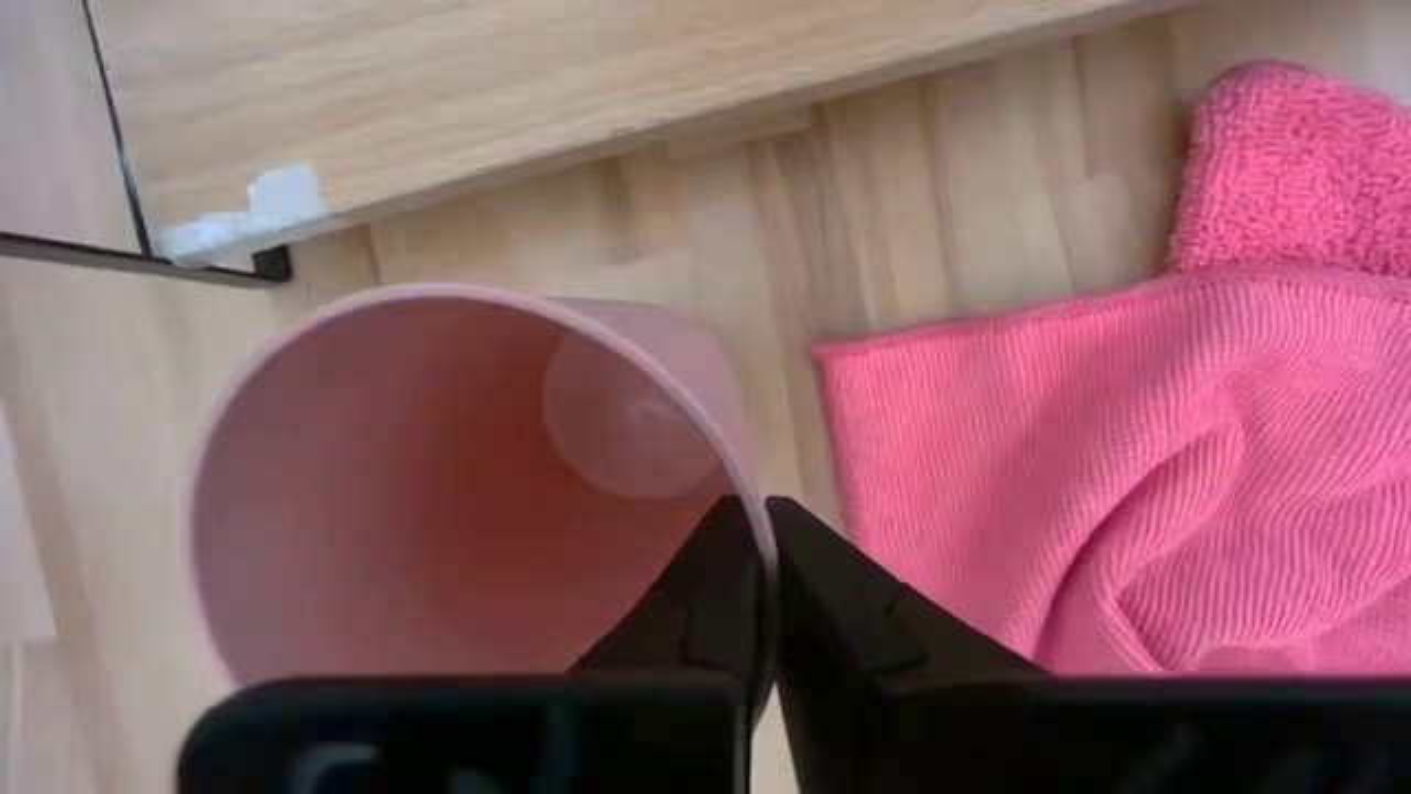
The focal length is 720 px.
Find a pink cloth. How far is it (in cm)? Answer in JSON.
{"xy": [1295, 195], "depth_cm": 17.5}
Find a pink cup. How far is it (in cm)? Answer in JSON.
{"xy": [472, 453], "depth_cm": 15.0}
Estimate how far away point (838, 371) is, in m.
0.200
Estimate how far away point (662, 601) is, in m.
0.071
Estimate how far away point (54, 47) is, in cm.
22.5
